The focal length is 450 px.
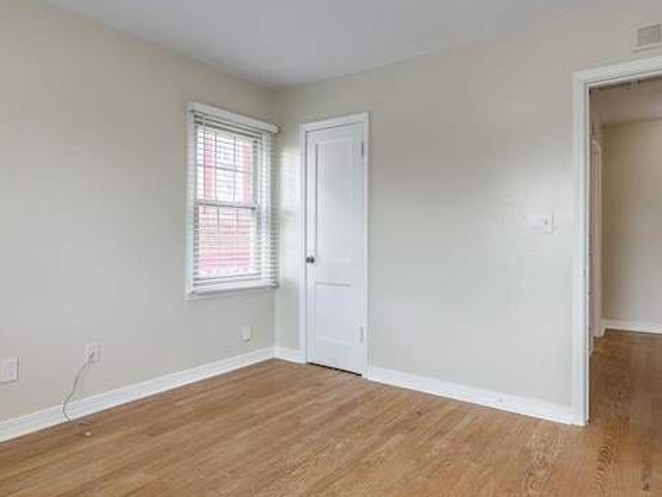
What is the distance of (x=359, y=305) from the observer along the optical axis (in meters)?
3.67

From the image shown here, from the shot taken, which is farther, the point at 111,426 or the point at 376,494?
the point at 111,426

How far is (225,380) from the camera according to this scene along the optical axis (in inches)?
142

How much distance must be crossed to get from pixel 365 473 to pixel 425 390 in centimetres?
121

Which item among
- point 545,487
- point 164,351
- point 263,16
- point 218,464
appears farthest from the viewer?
point 164,351

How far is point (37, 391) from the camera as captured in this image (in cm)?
280

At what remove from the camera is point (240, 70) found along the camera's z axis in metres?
3.71

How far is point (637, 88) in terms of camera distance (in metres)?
3.83

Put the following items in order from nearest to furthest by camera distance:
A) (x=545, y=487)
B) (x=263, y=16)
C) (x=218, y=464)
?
(x=545, y=487) → (x=218, y=464) → (x=263, y=16)

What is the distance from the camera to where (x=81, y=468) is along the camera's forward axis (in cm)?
233

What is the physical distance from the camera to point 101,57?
299cm

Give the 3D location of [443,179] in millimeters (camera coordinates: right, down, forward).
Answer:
(816, -501, 3152)

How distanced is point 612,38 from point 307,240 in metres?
2.69

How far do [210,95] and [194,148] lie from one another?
19.0 inches

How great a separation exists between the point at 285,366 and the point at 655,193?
466 centimetres

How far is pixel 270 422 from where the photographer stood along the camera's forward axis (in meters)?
2.81

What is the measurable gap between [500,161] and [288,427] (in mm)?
2148

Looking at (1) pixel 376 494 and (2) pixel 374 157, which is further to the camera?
(2) pixel 374 157

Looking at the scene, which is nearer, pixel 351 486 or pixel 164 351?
pixel 351 486

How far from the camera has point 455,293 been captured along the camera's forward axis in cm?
311

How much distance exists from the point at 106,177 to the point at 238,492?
2099 millimetres

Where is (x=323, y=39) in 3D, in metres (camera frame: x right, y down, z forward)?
(-0.05, -1.44, 3.05)

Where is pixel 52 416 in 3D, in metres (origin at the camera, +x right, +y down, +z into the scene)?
(-1.63, 0.99, 2.85)
